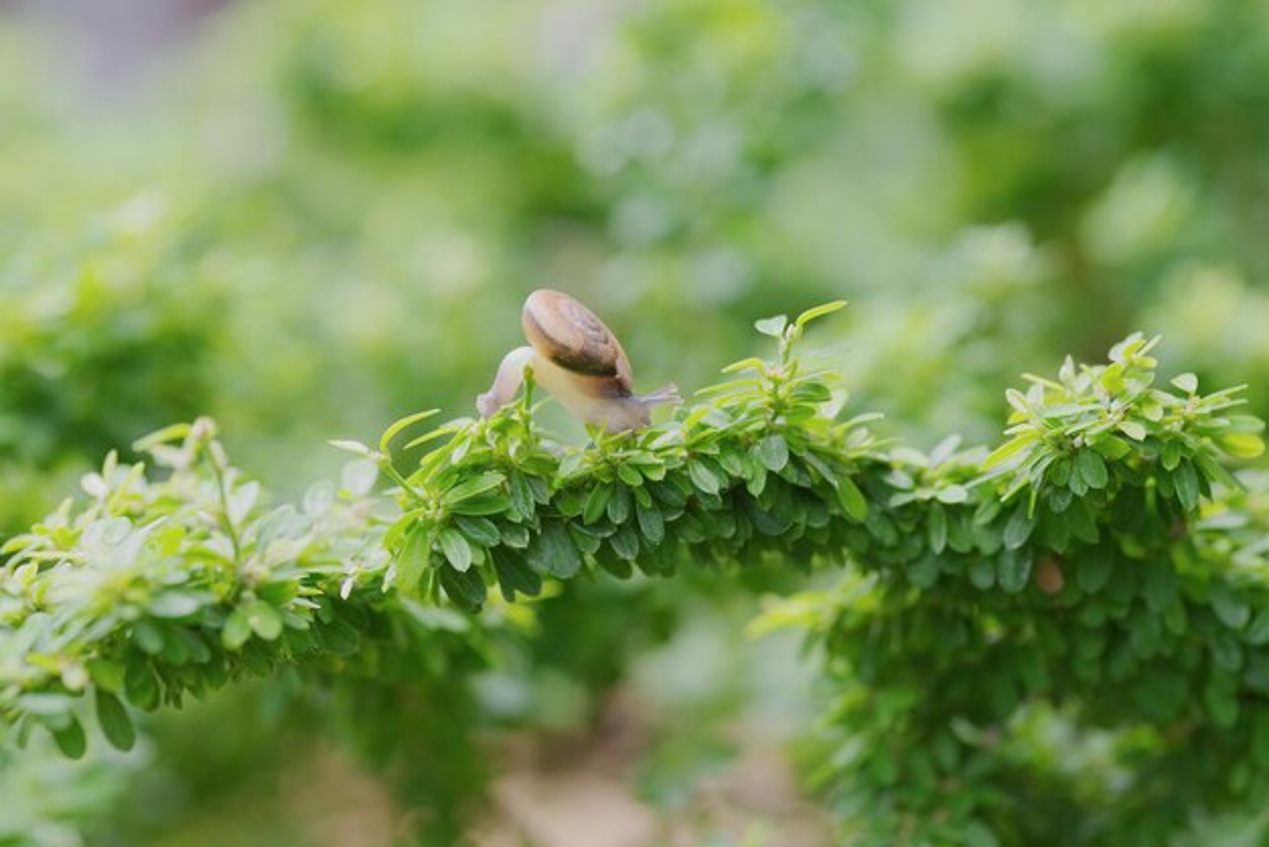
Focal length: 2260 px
The snail is how far from the camera?
=> 22.7 cm
What's the distance from my viewpoint to the snail shell?
=> 22.6 cm
Length of the straight line joining the snail seen at (574, 367) and pixel (706, 436)?
=> 1.5 cm
does pixel (1077, 463) sit further than 30 cm away from the lens
(Y/N)
=> N
